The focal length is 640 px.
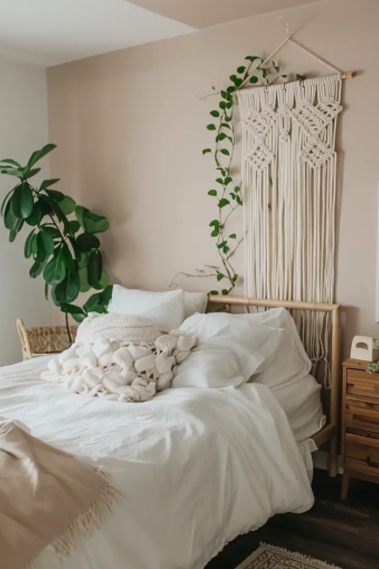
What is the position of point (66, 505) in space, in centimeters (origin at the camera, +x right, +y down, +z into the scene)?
(-35, 63, 181)

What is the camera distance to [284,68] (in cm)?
345

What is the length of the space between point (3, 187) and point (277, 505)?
293 centimetres

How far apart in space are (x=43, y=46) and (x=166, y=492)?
317 centimetres

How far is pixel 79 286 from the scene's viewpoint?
4134 mm

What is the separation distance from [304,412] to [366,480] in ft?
1.45

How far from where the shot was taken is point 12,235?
4006 millimetres

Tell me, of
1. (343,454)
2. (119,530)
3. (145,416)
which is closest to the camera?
(119,530)

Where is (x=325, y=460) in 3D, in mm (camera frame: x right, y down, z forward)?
(740, 959, 3457)

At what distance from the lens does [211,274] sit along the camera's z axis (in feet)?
12.7

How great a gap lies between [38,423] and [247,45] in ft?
7.69

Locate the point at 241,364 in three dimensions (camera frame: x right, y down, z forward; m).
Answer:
(0.25, 0.38, 3.02)

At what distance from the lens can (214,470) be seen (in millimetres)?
2330

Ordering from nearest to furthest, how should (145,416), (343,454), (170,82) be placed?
(145,416), (343,454), (170,82)

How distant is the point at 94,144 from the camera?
443cm

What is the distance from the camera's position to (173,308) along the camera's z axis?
3.58 m

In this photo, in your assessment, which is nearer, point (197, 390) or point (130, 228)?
point (197, 390)

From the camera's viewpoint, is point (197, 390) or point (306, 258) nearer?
point (197, 390)

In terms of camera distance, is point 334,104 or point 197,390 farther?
point 334,104

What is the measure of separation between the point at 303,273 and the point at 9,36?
7.66 feet

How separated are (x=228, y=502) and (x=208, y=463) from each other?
0.56 ft

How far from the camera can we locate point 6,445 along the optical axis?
6.42 ft

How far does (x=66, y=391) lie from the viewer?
9.69ft
